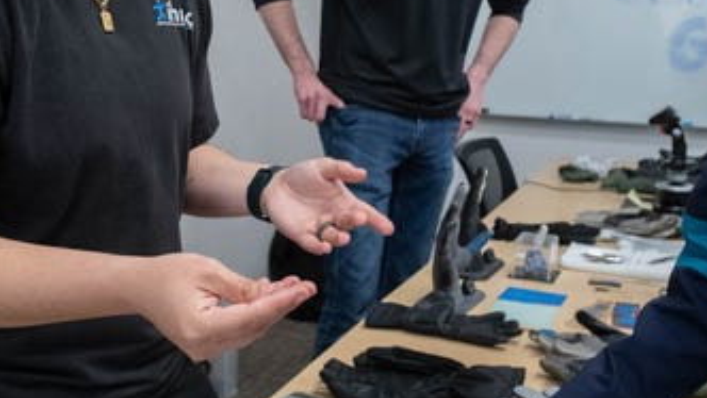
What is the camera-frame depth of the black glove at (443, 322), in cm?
157.0
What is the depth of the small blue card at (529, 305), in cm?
173.5
